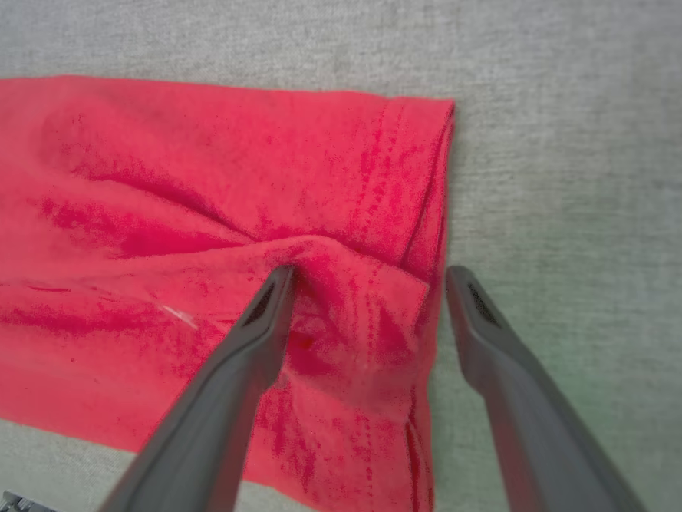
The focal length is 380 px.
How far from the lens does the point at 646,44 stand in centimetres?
9.3

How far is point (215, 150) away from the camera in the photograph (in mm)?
124

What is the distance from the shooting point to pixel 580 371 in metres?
0.10

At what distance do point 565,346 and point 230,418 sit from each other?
9.0 cm

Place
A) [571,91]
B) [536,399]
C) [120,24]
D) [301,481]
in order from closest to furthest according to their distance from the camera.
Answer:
[536,399]
[571,91]
[301,481]
[120,24]

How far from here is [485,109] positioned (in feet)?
0.34

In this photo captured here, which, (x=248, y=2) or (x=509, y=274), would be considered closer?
(x=509, y=274)

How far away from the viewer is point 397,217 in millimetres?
107

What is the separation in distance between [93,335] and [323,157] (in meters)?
0.11

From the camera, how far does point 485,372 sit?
7.7 cm

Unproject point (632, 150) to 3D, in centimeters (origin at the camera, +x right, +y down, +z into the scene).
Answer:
(7.8, -2.8, 9.4)

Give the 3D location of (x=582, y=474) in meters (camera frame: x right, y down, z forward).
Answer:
(0.037, 0.034, 0.054)

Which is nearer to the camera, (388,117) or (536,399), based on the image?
(536,399)

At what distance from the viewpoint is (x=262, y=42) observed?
124 millimetres

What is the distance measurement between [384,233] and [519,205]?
3.9cm

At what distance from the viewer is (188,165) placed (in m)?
0.12

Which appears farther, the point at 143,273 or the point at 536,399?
the point at 143,273

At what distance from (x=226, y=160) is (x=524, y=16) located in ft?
0.32

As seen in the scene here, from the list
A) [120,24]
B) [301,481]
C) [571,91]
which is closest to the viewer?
[571,91]

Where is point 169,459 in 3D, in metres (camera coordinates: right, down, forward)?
(-0.027, 0.032, 0.059)

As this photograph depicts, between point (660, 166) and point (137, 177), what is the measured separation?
0.16 meters

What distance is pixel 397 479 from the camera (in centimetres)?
11.0

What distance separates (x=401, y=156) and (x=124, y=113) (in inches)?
3.72
